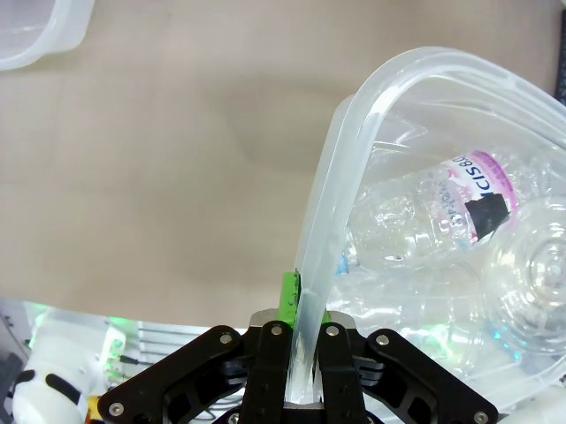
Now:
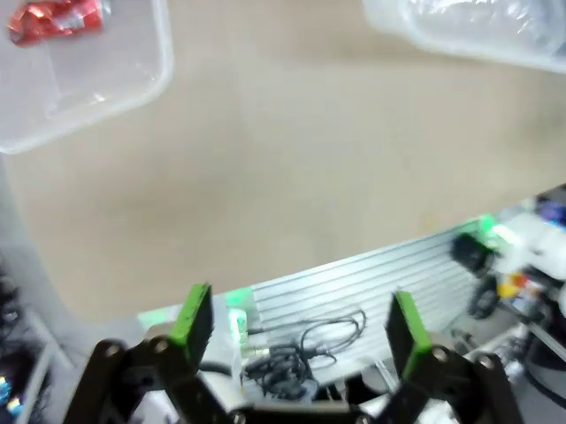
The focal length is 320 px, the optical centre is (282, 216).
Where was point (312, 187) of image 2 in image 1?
[213, 235]
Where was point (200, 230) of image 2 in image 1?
[73, 235]
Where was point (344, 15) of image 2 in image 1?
[329, 35]
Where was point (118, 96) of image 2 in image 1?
[36, 52]
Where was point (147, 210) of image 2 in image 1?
[26, 191]
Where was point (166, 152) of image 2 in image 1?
[60, 133]
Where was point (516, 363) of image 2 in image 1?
out of view
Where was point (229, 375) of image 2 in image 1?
[74, 402]
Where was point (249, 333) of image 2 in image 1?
[122, 359]
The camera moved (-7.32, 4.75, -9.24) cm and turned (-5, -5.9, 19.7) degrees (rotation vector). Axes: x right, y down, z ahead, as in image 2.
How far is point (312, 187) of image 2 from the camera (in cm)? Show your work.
Same point in image 1: (213, 235)
Lens distortion: small
Corrected for the turn = (213, 235) rotated by (5, 5.9, -19.7) degrees = (252, 224)
Parallax in x = 252 - 312 = -60 px
Pixels from centre = 252 - 282 = -30 px
Depth = (focal length · move right - pixels from centre · move ahead) / parallax = (320 · (-7.32) - (-30) · (-9.24)) / (-60) = (-2342.4 - 277.2) / (-60) = -2619.6 / (-60) = 43.7 cm
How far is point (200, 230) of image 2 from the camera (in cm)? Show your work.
Same point in image 1: (73, 235)
Lens distortion: too large to triangulate
Depth ≈ 41.7 cm
